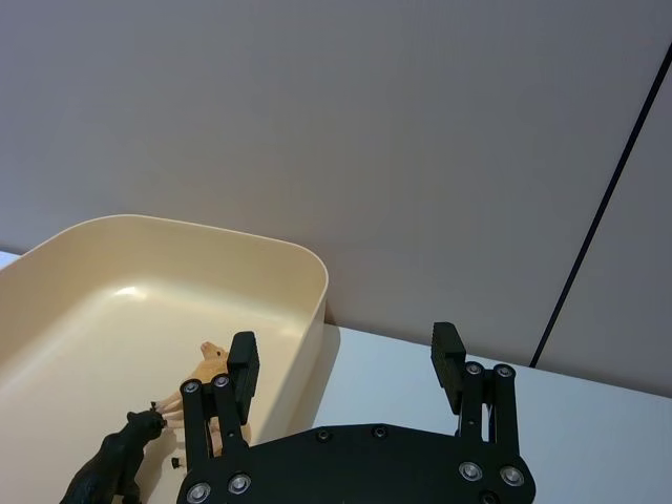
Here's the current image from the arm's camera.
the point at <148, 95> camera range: 28.9 cm.
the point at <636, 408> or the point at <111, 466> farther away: The point at <636, 408>.
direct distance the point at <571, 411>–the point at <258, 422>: 22.7 cm.
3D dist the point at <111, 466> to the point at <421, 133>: 25.5 cm.
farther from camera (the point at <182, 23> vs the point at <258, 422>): The point at <258, 422>.
